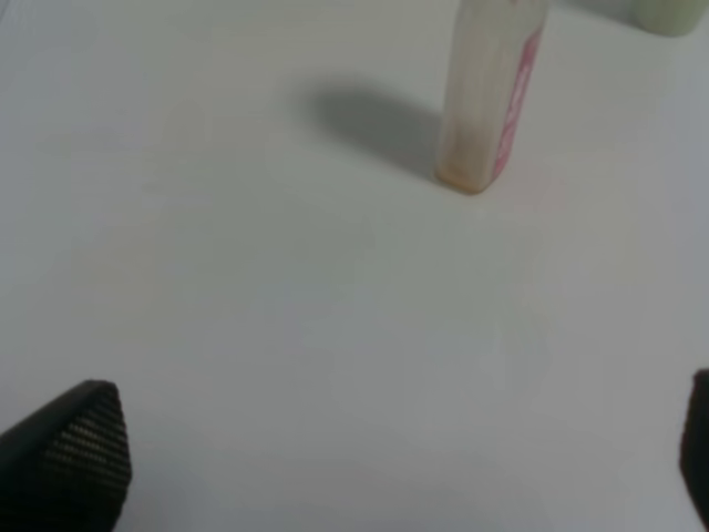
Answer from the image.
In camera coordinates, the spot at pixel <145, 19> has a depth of 48.4 centimeters.
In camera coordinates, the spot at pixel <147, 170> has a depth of 38.7 centimeters.
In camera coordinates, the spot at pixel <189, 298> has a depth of 33.3 centimeters.
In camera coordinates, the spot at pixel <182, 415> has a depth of 29.5 centimeters.
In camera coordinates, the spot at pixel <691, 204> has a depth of 37.2 centimeters.
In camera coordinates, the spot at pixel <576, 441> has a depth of 28.8 centimeters.
